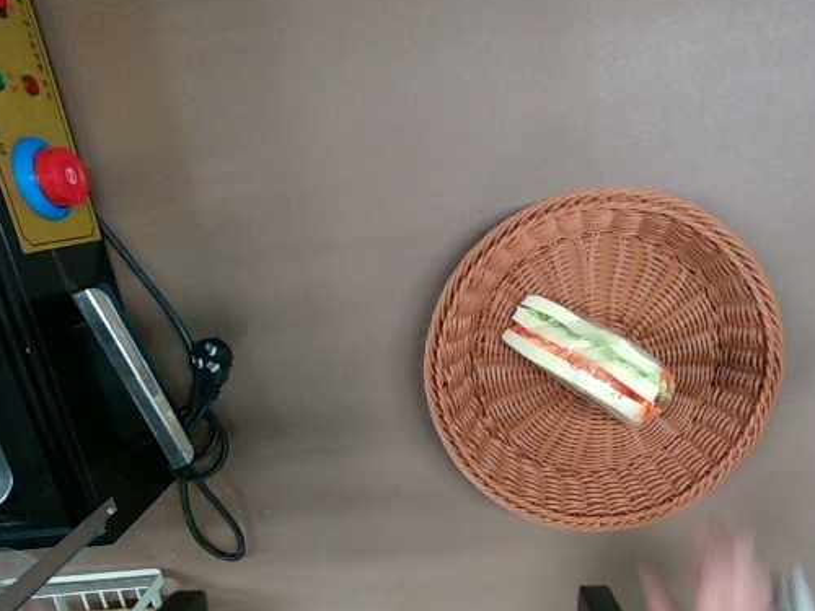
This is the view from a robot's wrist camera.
Suppose the length of the round reddish-brown wicker basket at [696, 282] minus the length of the sandwich came out below zero. Must something have gone wrong?
yes
Imagine arms parked at each side of the frame. Which arm, right or left, would need to stretch less to reach the sandwich?
right
If a laser dot intended for the sandwich fell on the red button at [49, 176], would the dot be off to the left or right of where it should be?
left
Which would be less likely to stick out past the edges of a small coaster if placed on it, the sandwich or the round reddish-brown wicker basket at [696, 282]?
the sandwich
If the items were listed from top to bottom as they appear in the image, would the sandwich come before the red button at [49, 176]?
no
